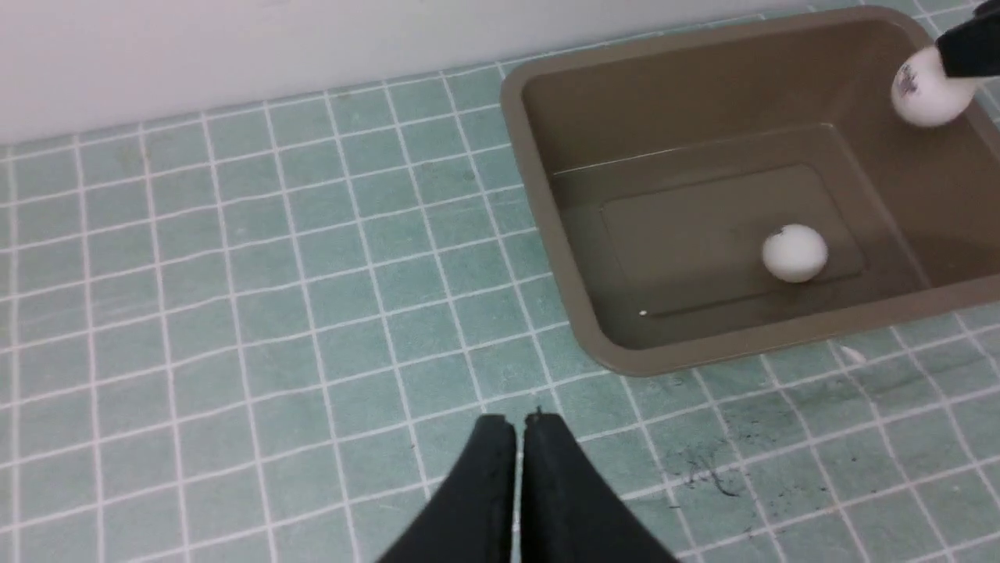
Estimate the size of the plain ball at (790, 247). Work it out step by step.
True span ~ 3.9 cm
Endpoints: (779, 230), (811, 278)
Span in the image = sqrt((811 - 779)**2 + (278 - 230)**2) = 58 px
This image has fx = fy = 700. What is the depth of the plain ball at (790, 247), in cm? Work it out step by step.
Distance from the camera = focal length * true span / span in the image = 700 * 3.9 / 58 = 47.1 cm
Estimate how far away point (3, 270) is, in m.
0.494
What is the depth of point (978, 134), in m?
0.450
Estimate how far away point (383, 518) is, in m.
0.422
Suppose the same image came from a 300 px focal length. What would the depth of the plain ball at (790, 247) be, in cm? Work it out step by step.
Distance from the camera = focal length * true span / span in the image = 300 * 3.9 / 58 = 20.2 cm
